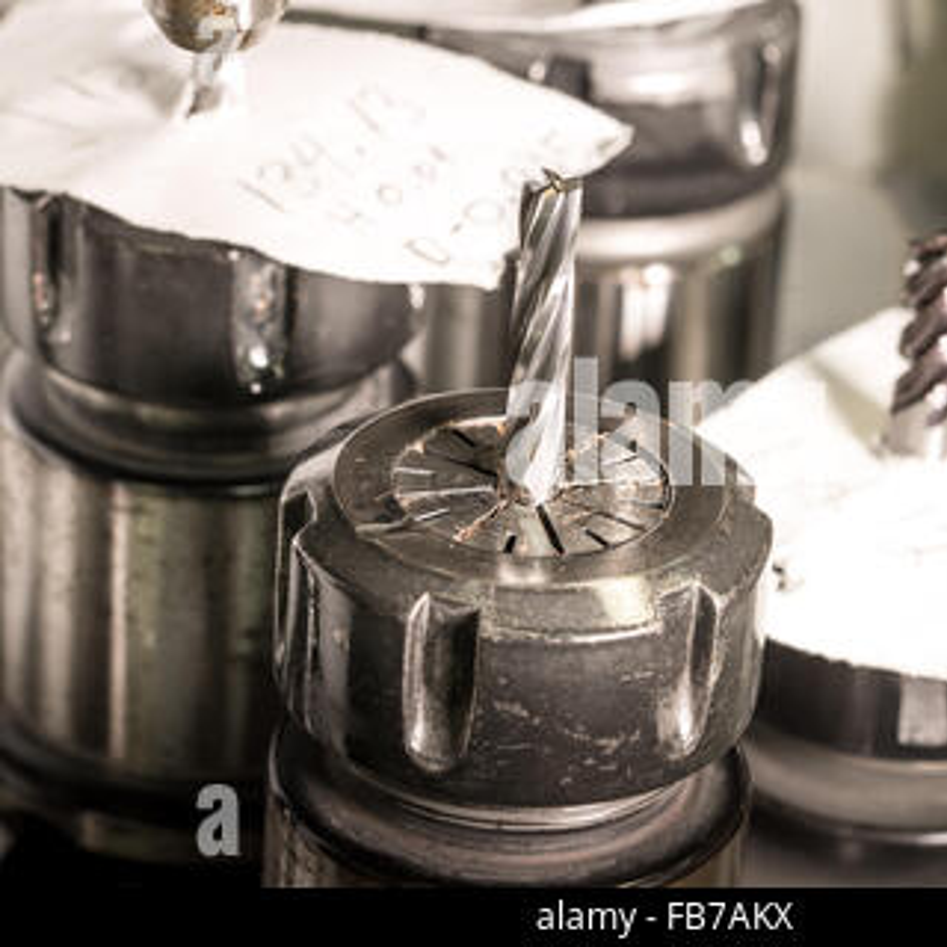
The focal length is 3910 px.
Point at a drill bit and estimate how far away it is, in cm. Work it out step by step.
Position in the image: (543, 341)
Opposite edges: (531, 504), (551, 173)
Span in pixels = √((551 - 531)² + (504 - 173)²) = 332 px
True span ≈ 3.5 cm
Distance from the camera = focal length · true span / span in pixels = 3910 · 3.5 / 332 = 41.2 cm
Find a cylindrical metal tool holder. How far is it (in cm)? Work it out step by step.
Position in the image: (516, 658)
Opposite edges: (273, 753), (764, 563)
Span in pixels = √((764 - 273)² + (753 - 563)²) = 526 px
True span ≈ 5.5 cm
Distance from the camera = focal length · true span / span in pixels = 3910 · 5.5 / 526 = 40.9 cm
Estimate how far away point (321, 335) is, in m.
0.456
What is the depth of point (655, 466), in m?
0.423
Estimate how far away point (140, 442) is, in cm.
46.8
